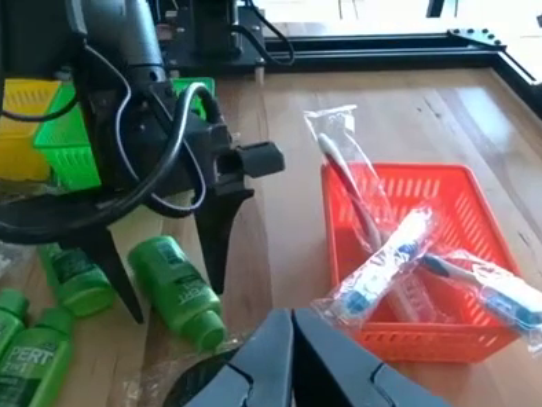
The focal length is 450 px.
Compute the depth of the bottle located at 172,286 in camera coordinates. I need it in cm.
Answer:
28.3cm from the camera.
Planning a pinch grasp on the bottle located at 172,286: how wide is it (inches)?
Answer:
Something like 1.4in.
